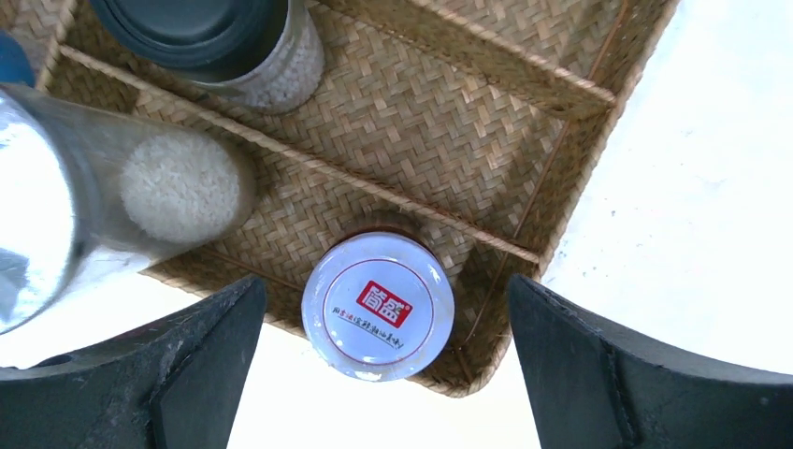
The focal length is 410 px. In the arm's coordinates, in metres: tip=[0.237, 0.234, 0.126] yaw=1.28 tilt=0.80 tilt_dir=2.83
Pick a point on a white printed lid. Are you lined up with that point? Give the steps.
White printed lid: pixel (378, 301)
Where the gripper would land if lowered vertically: (385, 277)
Error right in the image ≈ -0.002 m
Error up in the image ≈ -0.009 m
Image right, in the arm's axes = (cos(yaw), sin(yaw)) = (cos(1.28), sin(1.28)) = (0.287, 0.958)
Image up, in the arm's axes = (-sin(yaw), cos(yaw)) = (-0.958, 0.287)
Move = error right × image right + error up × image up = -0.002 × (0.287, 0.958) + (-0.009) × (-0.958, 0.287) = (0.008, -0.004) m
Target = tip + move = (0.237, 0.234) + (0.008, -0.004) = (0.245, 0.230) m
Length of the move = √(0.008² + (-0.004)²) = 0.009 m
Lined up (within 0.02 m)? 0.009 < 0.02, so yes
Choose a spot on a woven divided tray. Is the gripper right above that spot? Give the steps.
Woven divided tray: pixel (450, 130)
Where the gripper would land if lowered vertically: (385, 277)
Error right in the image ≈ 0.040 m
Error up in the image ≈ 0.073 m
Image right, in the arm's axes = (cos(yaw), sin(yaw)) = (cos(1.28), sin(1.28)) = (0.287, 0.958)
Image up, in the arm's axes = (-sin(yaw), cos(yaw)) = (-0.958, 0.287)
Move = error right × image right + error up × image up = 0.040 × (0.287, 0.958) + 0.073 × (-0.958, 0.287) = (-0.058, 0.059) m
Target = tip + move = (0.237, 0.234) + (-0.058, 0.059) = (0.179, 0.293) m
Length of the move = √((-0.058)² + 0.059²) = 0.083 m
Lined up (within 0.02 m)? 0.083 ≥ 0.02, so no
